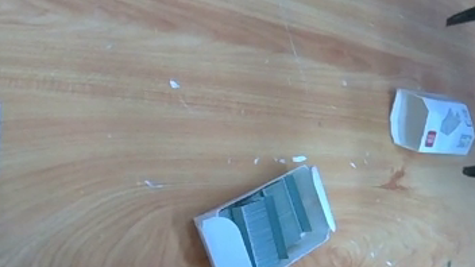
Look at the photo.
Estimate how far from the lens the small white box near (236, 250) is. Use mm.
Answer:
Its depth is about 206 mm.
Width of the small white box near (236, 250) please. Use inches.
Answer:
It measures about 1.3 in.
